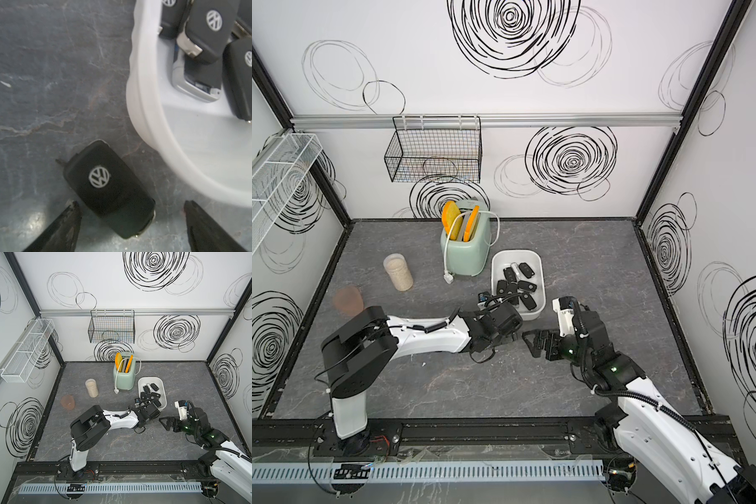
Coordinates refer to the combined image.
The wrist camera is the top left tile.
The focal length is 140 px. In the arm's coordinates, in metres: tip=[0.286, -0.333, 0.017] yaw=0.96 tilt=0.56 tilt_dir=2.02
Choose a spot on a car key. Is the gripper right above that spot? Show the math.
Car key: pixel (106, 187)
Where the gripper would land: (132, 207)
Offset right in the image ≈ -0.017 m
Offset up in the image ≈ 0.015 m
Image right, in the arm's axes = (cos(yaw), sin(yaw)) = (cos(0.96), sin(0.96)) = (0.574, 0.819)
Image up, in the arm's axes = (-sin(yaw), cos(yaw)) = (-0.819, 0.574)
Move = offset right · image right + offset up · image up = -0.017 · (0.574, 0.819) + 0.015 · (-0.819, 0.574) = (-0.022, -0.005) m
Target = tip + move = (0.286, -0.333) + (-0.022, -0.005) = (0.264, -0.338) m
Distance to move = √((-0.022)² + (-0.005)²) = 0.023 m
Lined up (within 0.02 m)? 0.023 ≥ 0.02, so no
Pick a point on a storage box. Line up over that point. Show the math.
Storage box: pixel (141, 98)
Where the gripper would land: (132, 207)
Offset right in the image ≈ -0.012 m, after correcting for the viewing angle (in raw pixels, the point is right of the landing spot)
Offset up in the image ≈ 0.057 m
Image right, in the arm's axes = (cos(yaw), sin(yaw)) = (cos(0.96), sin(0.96)) = (0.574, 0.819)
Image up, in the arm's axes = (-sin(yaw), cos(yaw)) = (-0.819, 0.574)
Move = offset right · image right + offset up · image up = -0.012 · (0.574, 0.819) + 0.057 · (-0.819, 0.574) = (-0.054, 0.023) m
Target = tip + move = (0.286, -0.333) + (-0.054, 0.023) = (0.232, -0.310) m
Distance to move = √((-0.054)² + 0.023²) = 0.059 m
Lined up before moving (within 0.02 m)? 0.059 ≥ 0.02, so no
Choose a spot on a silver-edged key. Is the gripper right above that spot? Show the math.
Silver-edged key: pixel (193, 87)
Where the gripper would land: (132, 207)
Offset right in the image ≈ 0.047 m
Offset up in the image ≈ 0.078 m
Image right, in the arm's axes = (cos(yaw), sin(yaw)) = (cos(0.96), sin(0.96)) = (0.574, 0.819)
Image up, in the arm's axes = (-sin(yaw), cos(yaw)) = (-0.819, 0.574)
Move = offset right · image right + offset up · image up = 0.047 · (0.574, 0.819) + 0.078 · (-0.819, 0.574) = (-0.037, 0.083) m
Target = tip + move = (0.286, -0.333) + (-0.037, 0.083) = (0.249, -0.250) m
Distance to move = √((-0.037)² + 0.083²) = 0.091 m
Lined up (within 0.02 m)? 0.091 ≥ 0.02, so no
